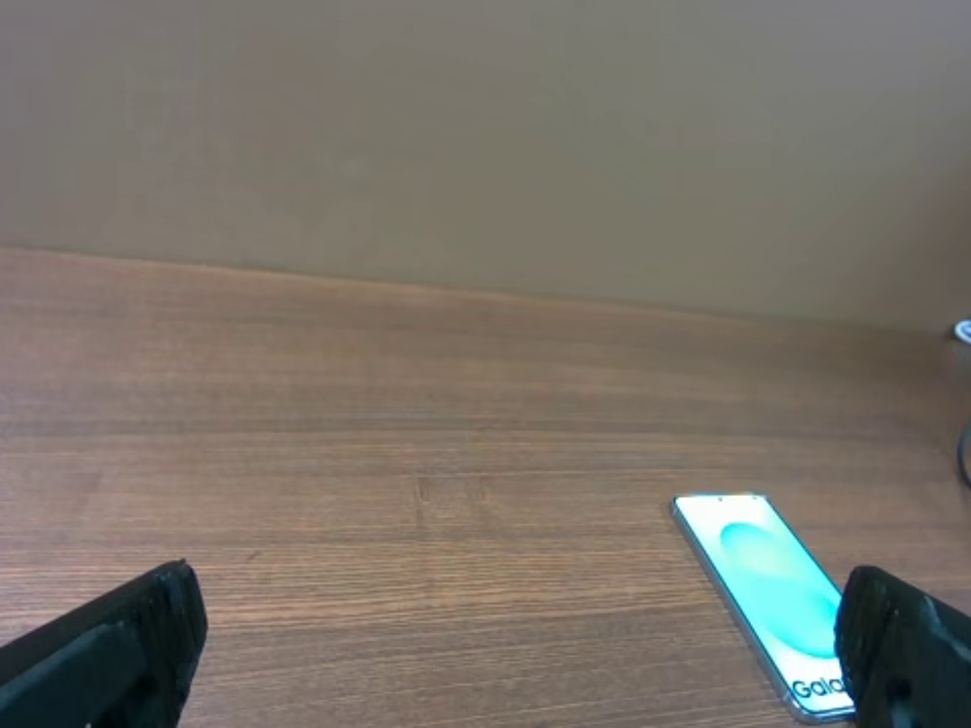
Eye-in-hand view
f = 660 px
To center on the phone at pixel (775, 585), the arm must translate right.
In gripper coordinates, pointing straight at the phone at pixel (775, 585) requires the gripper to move down.
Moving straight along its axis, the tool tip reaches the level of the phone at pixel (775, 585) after 19.7 centimetres.
